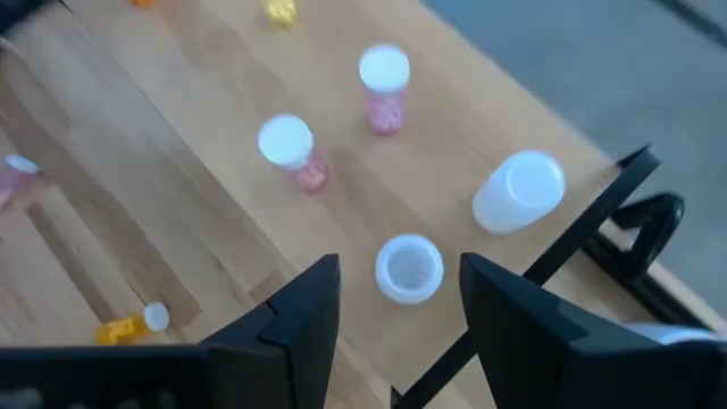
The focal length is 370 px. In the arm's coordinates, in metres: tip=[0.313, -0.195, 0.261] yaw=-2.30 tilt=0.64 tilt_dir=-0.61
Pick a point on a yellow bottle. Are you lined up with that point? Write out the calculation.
Yellow bottle: at (125, 330)
Going straight down, the gripper lands at: (406, 282)
Error right in the picture ≈ -0.280 m
Error up in the picture ≈ -0.033 m
Picture right, in the arm's axes = (cos(yaw), sin(yaw)) = (cos(-2.30), sin(-2.30)) = (-0.666, -0.746)
Picture up, in the arm's axes = (-sin(yaw), cos(yaw)) = (0.746, -0.666)
Move = error right × picture right + error up × picture up = -0.280 × (-0.666, -0.746) + (-0.033) × (0.746, -0.666) = (0.162, 0.231) m
Goal = tip + move = (0.313, -0.195) + (0.162, 0.231) = (0.475, 0.036) m
Distance to move = √(0.162² + 0.231²) = 0.282 m
Lined up (within 0.02 m)? 0.282 ≥ 0.02, so no
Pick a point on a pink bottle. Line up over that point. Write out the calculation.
Pink bottle: at (284, 136)
Going straight down, the gripper lands at: (406, 282)
Error right in the picture ≈ -0.060 m
Error up in the picture ≈ 0.071 m
Picture right, in the arm's axes = (cos(yaw), sin(yaw)) = (cos(-2.30), sin(-2.30)) = (-0.666, -0.746)
Picture up, in the arm's axes = (-sin(yaw), cos(yaw)) = (0.746, -0.666)
Move = error right × picture right + error up × picture up = -0.060 × (-0.666, -0.746) + 0.071 × (0.746, -0.666) = (0.093, -0.003) m
Goal = tip + move = (0.313, -0.195) + (0.093, -0.003) = (0.406, -0.198) m
Distance to move = √(0.093² + (-0.003)²) = 0.093 m
Lined up to begin with (within 0.02 m)? 0.093 ≥ 0.02, so no
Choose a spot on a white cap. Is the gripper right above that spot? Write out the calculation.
White cap: at (384, 61)
Going straight down, the gripper lands at: (406, 282)
Error right in the picture ≈ -0.009 m
Error up in the picture ≈ 0.112 m
Picture right, in the arm's axes = (cos(yaw), sin(yaw)) = (cos(-2.30), sin(-2.30)) = (-0.666, -0.746)
Picture up, in the arm's axes = (-sin(yaw), cos(yaw)) = (0.746, -0.666)
Move = error right × picture right + error up × picture up = -0.009 × (-0.666, -0.746) + 0.112 × (0.746, -0.666) = (0.090, -0.068) m
Goal = tip + move = (0.313, -0.195) + (0.090, -0.068) = (0.403, -0.263) m
Distance to move = √(0.090² + (-0.068)²) = 0.113 m
Lined up (within 0.02 m)? 0.113 ≥ 0.02, so no
